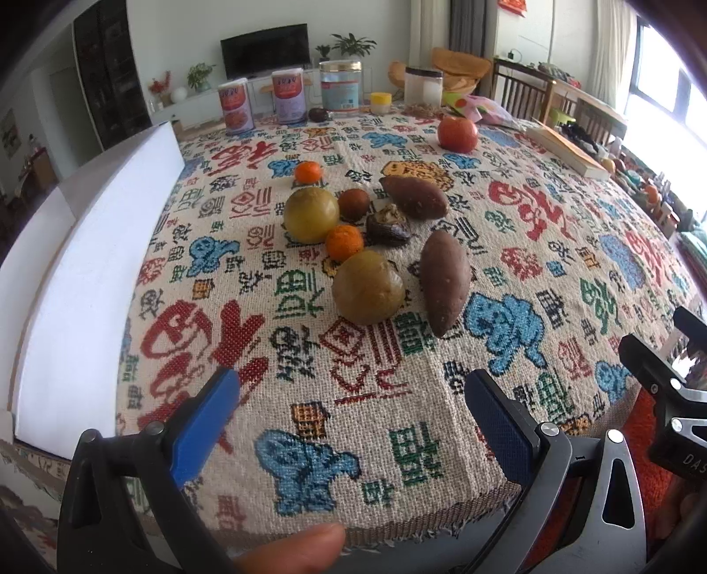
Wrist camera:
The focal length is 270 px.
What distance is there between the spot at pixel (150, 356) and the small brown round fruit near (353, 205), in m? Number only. 0.229
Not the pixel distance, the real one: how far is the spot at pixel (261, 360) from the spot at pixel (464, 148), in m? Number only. 0.409
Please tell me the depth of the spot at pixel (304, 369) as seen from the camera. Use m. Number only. 0.174
